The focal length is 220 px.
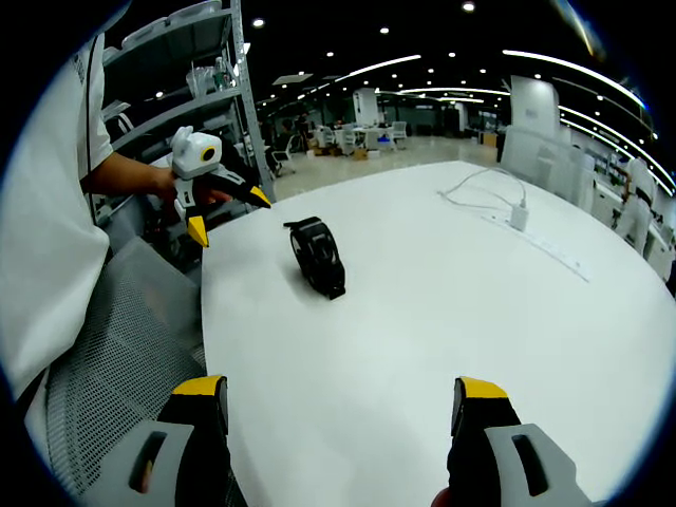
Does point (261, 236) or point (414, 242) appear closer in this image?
point (414, 242)

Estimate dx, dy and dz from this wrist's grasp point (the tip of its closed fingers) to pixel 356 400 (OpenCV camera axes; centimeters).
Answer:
(1.0, 6.0, 5.4)

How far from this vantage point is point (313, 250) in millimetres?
269

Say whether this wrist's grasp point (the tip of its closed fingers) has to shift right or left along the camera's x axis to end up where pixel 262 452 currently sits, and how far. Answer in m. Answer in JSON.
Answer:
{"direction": "left", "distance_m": 0.074}

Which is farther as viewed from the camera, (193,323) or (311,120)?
(311,120)

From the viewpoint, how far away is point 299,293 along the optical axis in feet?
0.984

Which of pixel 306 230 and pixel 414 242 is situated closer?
pixel 306 230

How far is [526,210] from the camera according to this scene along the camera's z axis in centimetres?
33.4

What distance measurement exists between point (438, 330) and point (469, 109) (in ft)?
19.502

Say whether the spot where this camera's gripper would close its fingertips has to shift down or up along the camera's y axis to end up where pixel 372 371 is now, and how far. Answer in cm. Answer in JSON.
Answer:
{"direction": "down", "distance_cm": 4.0}

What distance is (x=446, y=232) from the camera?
38.3 centimetres

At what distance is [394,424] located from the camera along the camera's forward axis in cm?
15.6

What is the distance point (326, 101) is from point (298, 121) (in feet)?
2.915

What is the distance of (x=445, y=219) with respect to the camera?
0.424 meters

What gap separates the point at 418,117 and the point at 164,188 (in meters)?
5.936

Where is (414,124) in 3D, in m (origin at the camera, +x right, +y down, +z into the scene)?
(1.836, -3.597, 4.522)

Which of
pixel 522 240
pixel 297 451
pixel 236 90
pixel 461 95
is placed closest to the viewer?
pixel 297 451

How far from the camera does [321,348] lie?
229 mm

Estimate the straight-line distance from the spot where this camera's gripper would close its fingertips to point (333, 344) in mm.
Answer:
108

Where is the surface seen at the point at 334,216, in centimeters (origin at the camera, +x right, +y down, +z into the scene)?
(-1.4, -11.3, 47.4)

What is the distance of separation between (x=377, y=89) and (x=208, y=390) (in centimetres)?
606.7

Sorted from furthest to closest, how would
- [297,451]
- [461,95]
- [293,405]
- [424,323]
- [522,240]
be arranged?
[461,95] > [522,240] > [424,323] > [293,405] > [297,451]

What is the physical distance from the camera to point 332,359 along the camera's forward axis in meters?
0.217

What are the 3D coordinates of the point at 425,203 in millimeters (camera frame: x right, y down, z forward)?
(201, -155, 491)

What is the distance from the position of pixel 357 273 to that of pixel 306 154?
5130 millimetres

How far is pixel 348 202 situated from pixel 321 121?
17.962ft

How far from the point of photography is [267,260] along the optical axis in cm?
36.9
